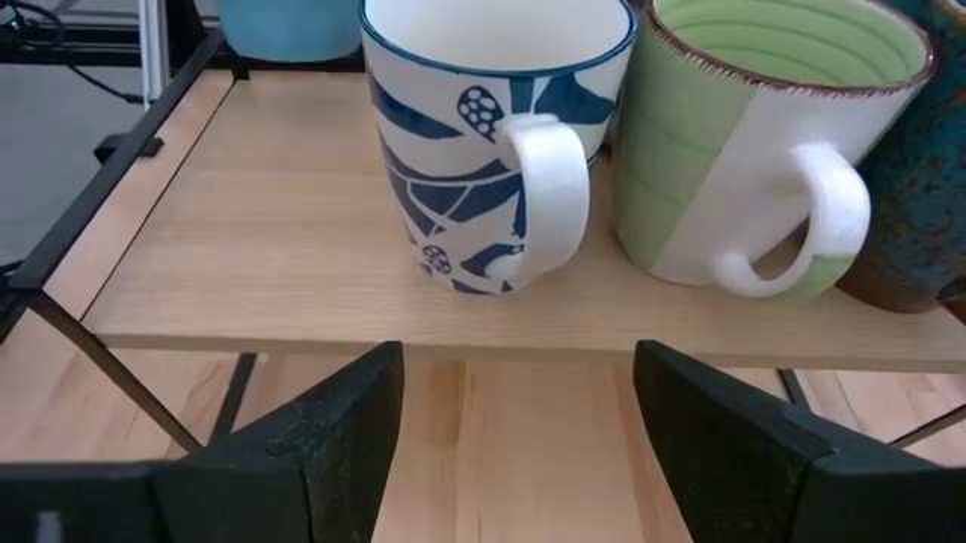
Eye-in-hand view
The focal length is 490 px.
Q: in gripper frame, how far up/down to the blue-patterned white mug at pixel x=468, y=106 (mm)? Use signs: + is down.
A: -51
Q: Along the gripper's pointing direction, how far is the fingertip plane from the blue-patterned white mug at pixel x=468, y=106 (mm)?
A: 45
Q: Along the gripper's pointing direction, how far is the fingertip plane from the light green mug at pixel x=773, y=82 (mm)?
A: 49
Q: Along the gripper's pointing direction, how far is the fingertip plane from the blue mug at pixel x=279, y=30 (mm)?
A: 178
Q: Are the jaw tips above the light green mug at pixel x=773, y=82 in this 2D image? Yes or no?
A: no
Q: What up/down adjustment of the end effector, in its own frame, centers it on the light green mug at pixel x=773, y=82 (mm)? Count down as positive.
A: -58
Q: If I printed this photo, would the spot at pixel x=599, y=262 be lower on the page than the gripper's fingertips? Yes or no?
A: no
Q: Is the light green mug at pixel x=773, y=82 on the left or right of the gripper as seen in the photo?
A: right
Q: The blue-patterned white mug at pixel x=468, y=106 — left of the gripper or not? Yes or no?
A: yes
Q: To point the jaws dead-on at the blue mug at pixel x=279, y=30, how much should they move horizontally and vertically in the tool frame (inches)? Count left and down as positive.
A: (4.4, -3.3)
